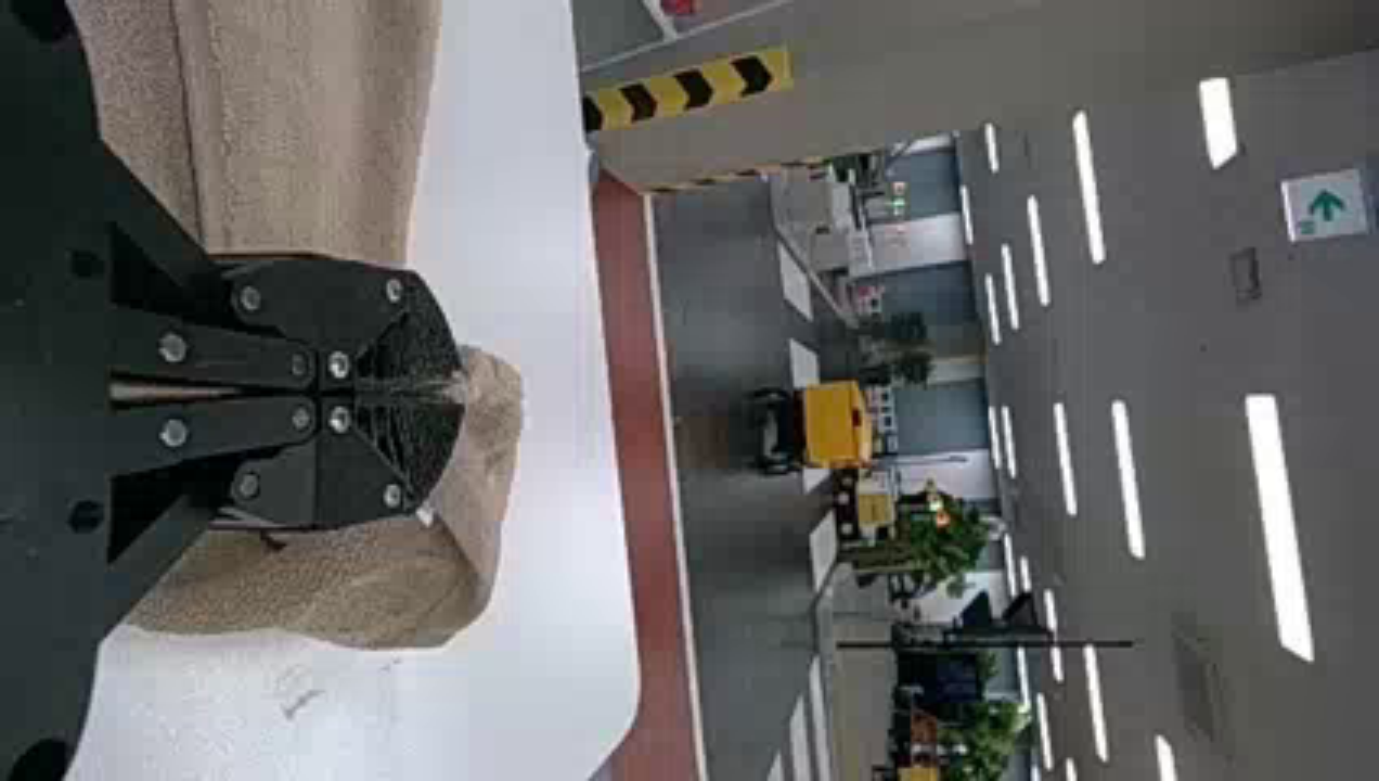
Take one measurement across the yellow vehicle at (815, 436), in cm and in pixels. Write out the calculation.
Physical size: about 52.0 cm
Edge pixels: (810, 388), (818, 466)
Apparent size = sqrt((818 - 810)^2 + (466 - 388)^2) = 78 px
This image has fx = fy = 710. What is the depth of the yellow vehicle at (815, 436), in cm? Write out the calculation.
Distance from the camera = focal length * physical size / apparent size = 710 * 52.0 / 78 = 473.3 cm
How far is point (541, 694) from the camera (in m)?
0.426
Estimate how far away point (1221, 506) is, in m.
3.990
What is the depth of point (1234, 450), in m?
3.761
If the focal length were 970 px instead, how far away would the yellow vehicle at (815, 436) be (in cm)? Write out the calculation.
Distance from the camera = focal length * physical size / apparent size = 970 * 52.0 / 78 = 646.7 cm
